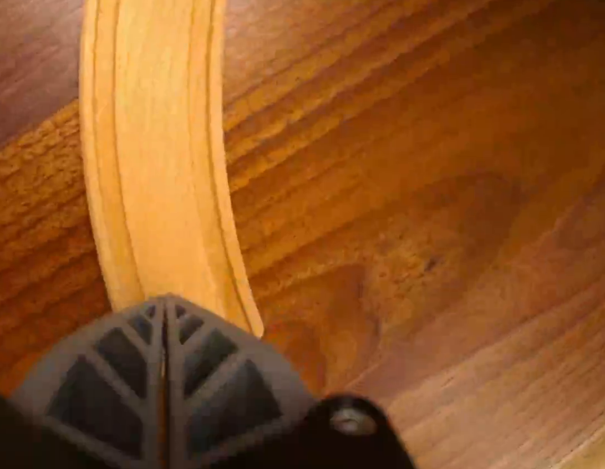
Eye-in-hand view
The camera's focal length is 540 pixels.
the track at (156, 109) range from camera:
5.7 in
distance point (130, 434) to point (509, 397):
6.8 in
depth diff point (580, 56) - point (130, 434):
4.7 in
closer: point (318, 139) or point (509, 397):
Point (318, 139)
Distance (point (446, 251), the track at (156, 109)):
4.3 in
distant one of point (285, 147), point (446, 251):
Point (446, 251)
